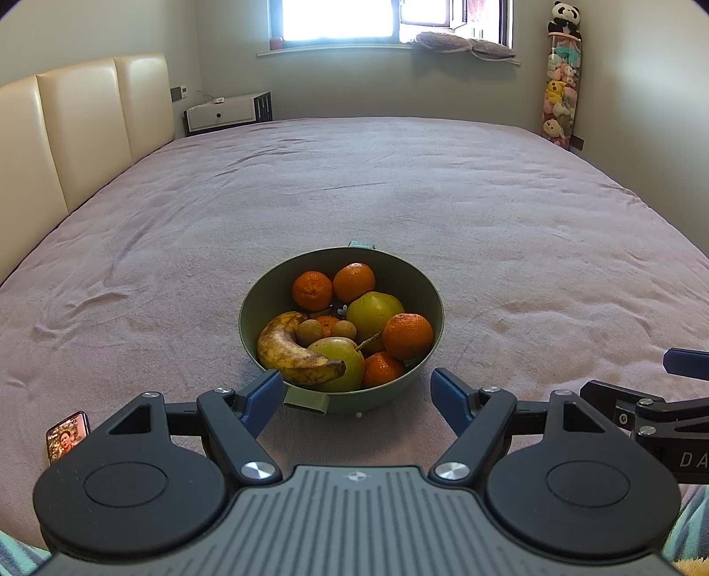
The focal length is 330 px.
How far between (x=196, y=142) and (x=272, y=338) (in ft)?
4.54

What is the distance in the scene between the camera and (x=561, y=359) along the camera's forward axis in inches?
12.65

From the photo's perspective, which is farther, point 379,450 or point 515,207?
point 515,207

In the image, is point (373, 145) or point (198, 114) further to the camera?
point (198, 114)

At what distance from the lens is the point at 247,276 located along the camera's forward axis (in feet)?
1.48

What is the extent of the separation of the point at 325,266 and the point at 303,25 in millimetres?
2320

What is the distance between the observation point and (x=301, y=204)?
0.64 m

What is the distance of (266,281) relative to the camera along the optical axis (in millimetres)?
336

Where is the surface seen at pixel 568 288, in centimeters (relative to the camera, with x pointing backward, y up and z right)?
(-41.1, 1.2, 30.8)

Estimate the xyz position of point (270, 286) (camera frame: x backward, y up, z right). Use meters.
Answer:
(-0.341, 0.012, -0.090)

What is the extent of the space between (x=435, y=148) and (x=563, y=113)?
1700 millimetres

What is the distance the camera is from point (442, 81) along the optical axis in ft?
6.13

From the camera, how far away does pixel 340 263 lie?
375 mm

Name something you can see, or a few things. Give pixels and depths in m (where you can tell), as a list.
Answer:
- white nightstand [225, 113]: 1.624 m
- spotted banana [288, 350]: 0.262 m
- phone [66, 436]
- cream headboard [89, 124]
- green bowl [256, 292]: 0.325 m

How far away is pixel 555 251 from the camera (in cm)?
48.8

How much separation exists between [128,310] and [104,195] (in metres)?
0.77

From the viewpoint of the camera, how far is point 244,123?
1.67m

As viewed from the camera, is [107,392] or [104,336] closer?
[107,392]
